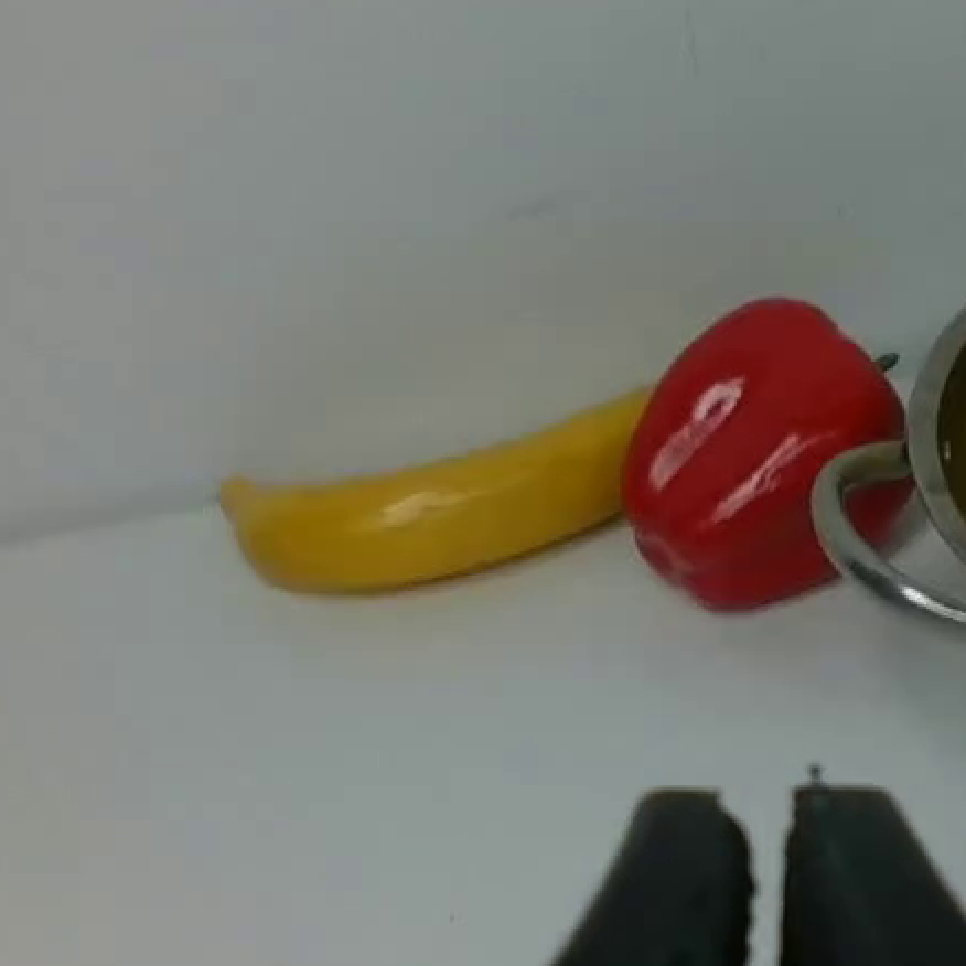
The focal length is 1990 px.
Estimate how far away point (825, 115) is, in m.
0.631
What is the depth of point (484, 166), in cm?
62.1
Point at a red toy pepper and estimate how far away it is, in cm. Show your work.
Pixel: (777, 395)
Opposite edges: (687, 593), (825, 316)
Size in pixels = √((825 - 687)² + (593 - 316)²) = 309 px
Actual size ≈ 9.1 cm
Distance = focal length · actual size / size in pixels = 1990 · 9.1 / 309 = 58.6 cm
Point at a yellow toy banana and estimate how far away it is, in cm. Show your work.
Pixel: (406, 528)
Opposite edges: (440, 462), (464, 572)
Size in pixels = √((464 - 440)² + (572 - 462)²) = 113 px
Actual size ≈ 3.5 cm
Distance = focal length · actual size / size in pixels = 1990 · 3.5 / 113 = 61.6 cm
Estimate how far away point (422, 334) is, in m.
0.650
